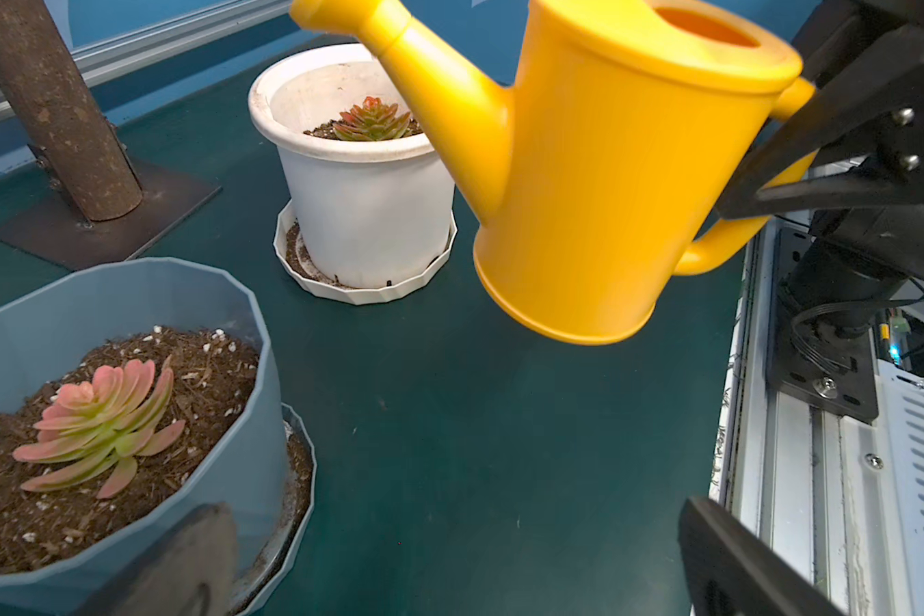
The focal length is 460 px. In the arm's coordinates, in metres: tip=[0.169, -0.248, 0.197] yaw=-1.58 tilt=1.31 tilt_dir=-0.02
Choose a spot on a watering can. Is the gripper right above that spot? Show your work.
Watering can: pixel (606, 171)
Going straight down, the gripper lands: below the image
Offset right in the image ≈ 0.049 m
Offset up in the image ≈ 0.095 m
Image right, in the arm's axes = (cos(yaw), sin(yaw)) = (cos(-1.58), sin(-1.58)) = (-0.009, -1.000)
Image up, in the arm's axes = (-sin(yaw), cos(yaw)) = (1.000, -0.009)
Move = offset right × image right + offset up × image up = 0.049 × (-0.009, -1.000) + 0.095 × (1.000, -0.009) = (0.095, -0.050) m
New position = tip + move = (0.169, -0.248) + (0.095, -0.050) = (0.264, -0.298) m
Length of the move = √(0.095² + (-0.050)²) = 0.107 m
Lined up (within 0.02 m)? 0.107 ≥ 0.02, so no
